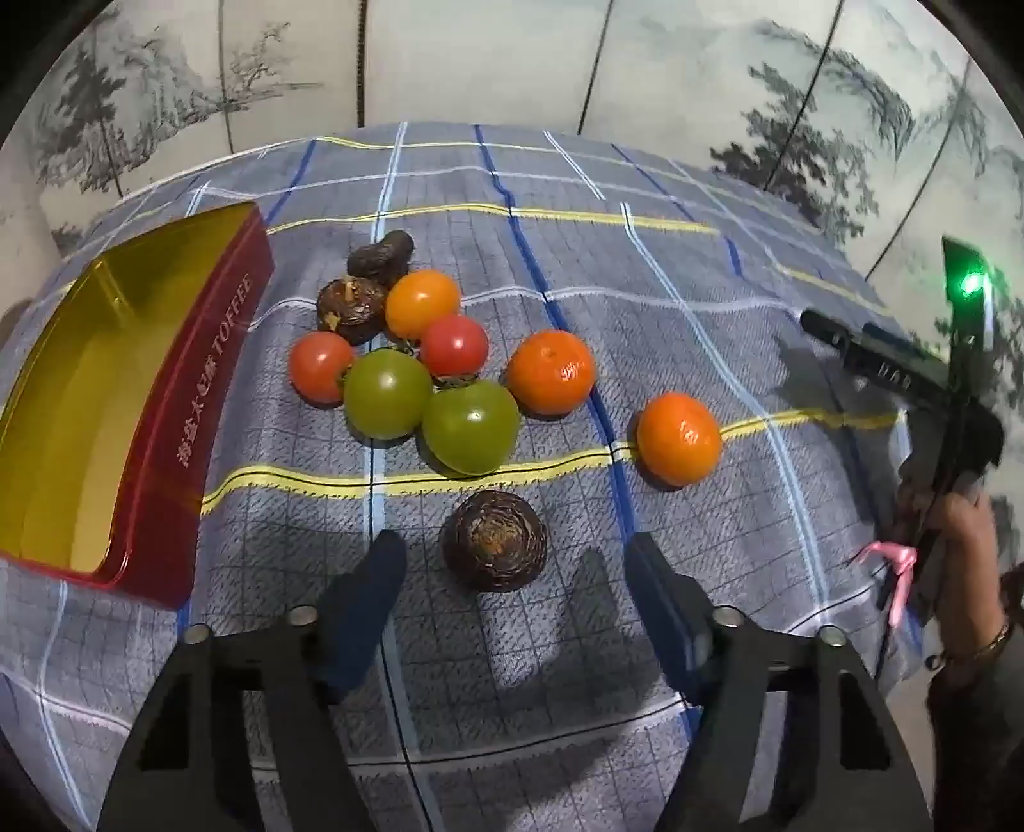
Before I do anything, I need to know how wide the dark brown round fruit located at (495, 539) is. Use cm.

3

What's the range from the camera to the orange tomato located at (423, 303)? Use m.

0.17

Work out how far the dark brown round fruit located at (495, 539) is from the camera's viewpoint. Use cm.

12

